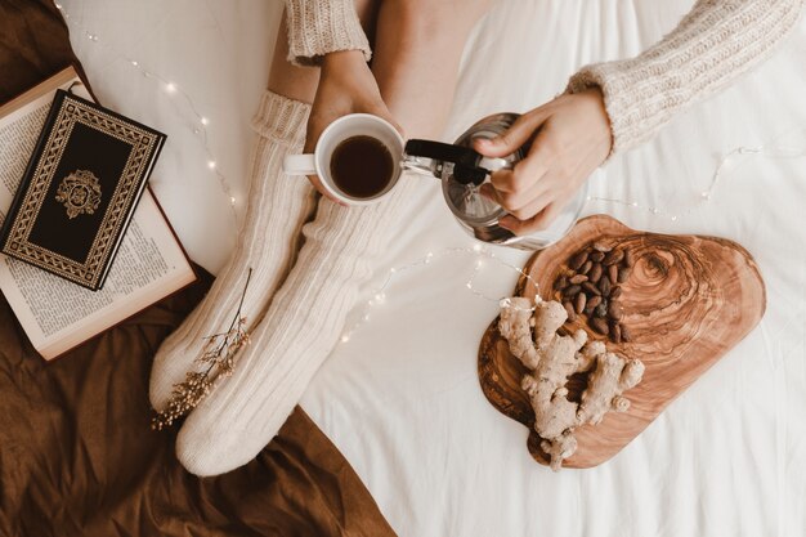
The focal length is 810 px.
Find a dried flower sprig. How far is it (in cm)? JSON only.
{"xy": [213, 371], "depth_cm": 102.6}
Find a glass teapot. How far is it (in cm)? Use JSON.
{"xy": [470, 182], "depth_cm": 69.4}
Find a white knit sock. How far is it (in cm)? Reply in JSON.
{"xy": [253, 244], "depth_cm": 99.9}
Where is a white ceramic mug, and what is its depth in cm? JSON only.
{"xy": [332, 143], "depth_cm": 74.4}
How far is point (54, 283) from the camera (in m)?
1.025
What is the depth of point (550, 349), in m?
0.962
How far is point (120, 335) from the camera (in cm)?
105.2
